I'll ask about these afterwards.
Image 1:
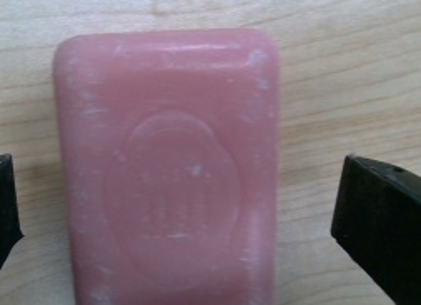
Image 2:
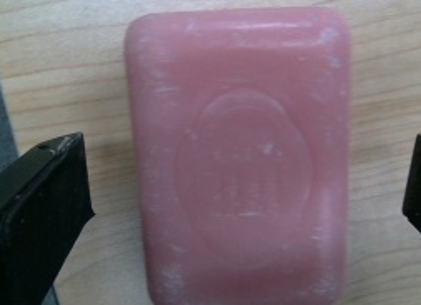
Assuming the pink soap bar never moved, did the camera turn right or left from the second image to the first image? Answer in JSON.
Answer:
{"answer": "right"}
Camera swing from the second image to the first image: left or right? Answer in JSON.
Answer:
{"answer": "right"}
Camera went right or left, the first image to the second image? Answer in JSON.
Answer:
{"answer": "left"}
